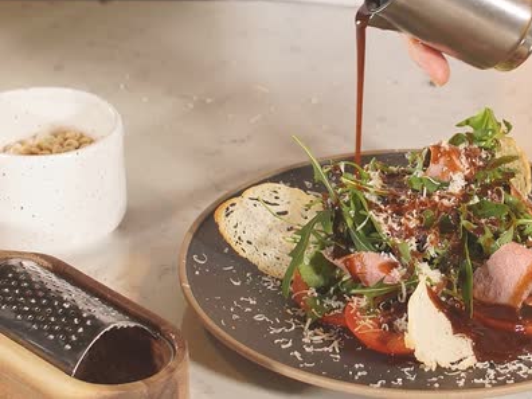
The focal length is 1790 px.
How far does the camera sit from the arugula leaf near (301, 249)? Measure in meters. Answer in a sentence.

The arugula leaf near (301, 249) lies at roughly 1.002 m from the camera.

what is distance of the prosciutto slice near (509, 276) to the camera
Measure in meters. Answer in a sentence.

Looking through the camera, the prosciutto slice near (509, 276) is about 0.988 m away.

